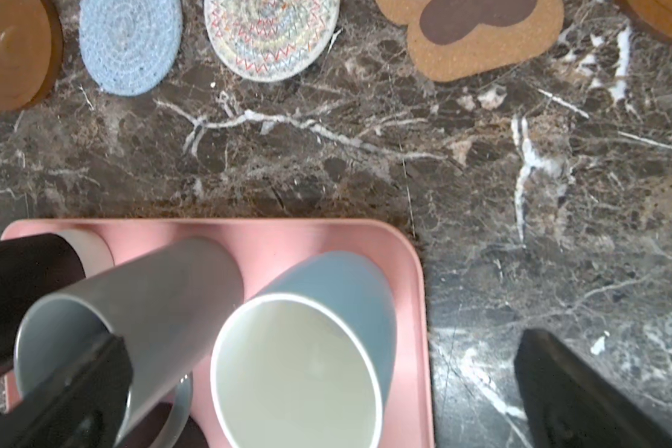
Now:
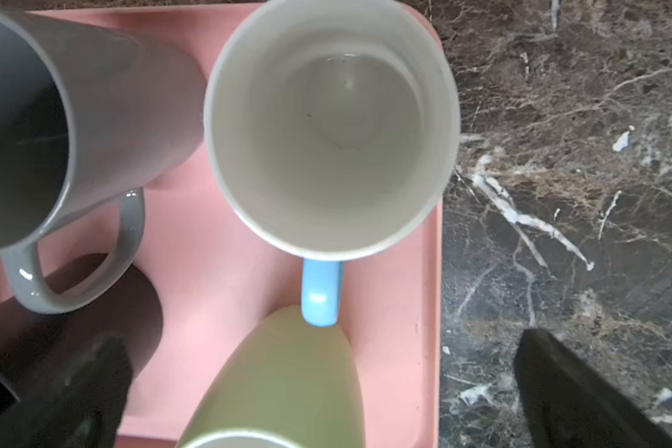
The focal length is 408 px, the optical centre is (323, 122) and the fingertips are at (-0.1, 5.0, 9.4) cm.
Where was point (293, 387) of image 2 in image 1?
out of view
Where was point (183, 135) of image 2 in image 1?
[224, 318]
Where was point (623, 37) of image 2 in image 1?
[587, 250]
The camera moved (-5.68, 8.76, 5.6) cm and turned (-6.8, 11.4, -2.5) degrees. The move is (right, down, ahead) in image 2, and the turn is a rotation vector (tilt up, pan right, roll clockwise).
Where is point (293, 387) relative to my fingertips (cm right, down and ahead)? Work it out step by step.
Same point in image 1: out of view, so can't triangulate
Depth ≈ 17.0 cm
Right of the camera ≈ -1.3 cm
Down from the camera ≈ 10.4 cm
From the fingertips = (right, down, depth) − fingertips = (-1.3, 10.4, 17.0) − (-0.1, 5.0, 9.4) = (-1.2, 5.4, 7.6) cm
Would the fingertips close on that exact spot? no
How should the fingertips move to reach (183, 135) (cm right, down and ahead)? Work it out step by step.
Same point in image 1: (224, 318)
Lens distortion: small, but non-square pixels can throw off triangulation
Depth ≈ 21.3 cm
Right of the camera = (x − centre x) × depth ÷ focal length = (183 − 323) × 21.3 ÷ 408 = -7.3 cm
Down from the camera = (y − centre y) × depth ÷ focal length = (135 − 122) × 21.3 ÷ 408 = 0.7 cm
From the fingertips = (right, down, depth) − fingertips = (-7.3, 0.7, 21.3) − (-0.1, 5.0, 9.4) = (-7.2, -4.3, 11.9) cm
Would the fingertips close on that exact spot? no
